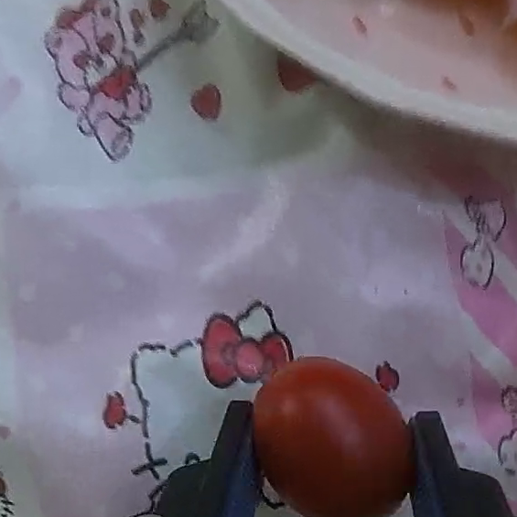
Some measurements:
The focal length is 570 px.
Panning which way, left or right, would be sensible if you want the patterned cloth near 31,213 centred in the shot? Format: JSON Answer: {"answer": "left"}
Would pulling the patterned cloth near 31,213 to the left bring it closer to the centre of the photo? Format: JSON Answer: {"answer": "no"}
If the camera swivels sideways, in which direction, left or right, does the plate near 422,48 get centred before it is lost? Format: JSON Answer: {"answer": "right"}
